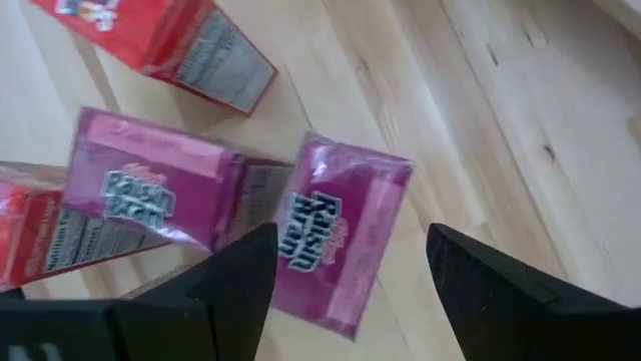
1. how much further does the gripper need to advance to be level with the Raisin Bran box seen at (x=348, y=181)
Give it in centimeters. Format: JSON
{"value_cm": 1.3}
2. What move in the plane at right angles to the fingers makes the tool tip face the Raisin Bran box seen at (x=348, y=181) head-on? Give it in centimeters. Format: JSON Count right and up as positive.
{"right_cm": -0.1, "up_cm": 1.5}
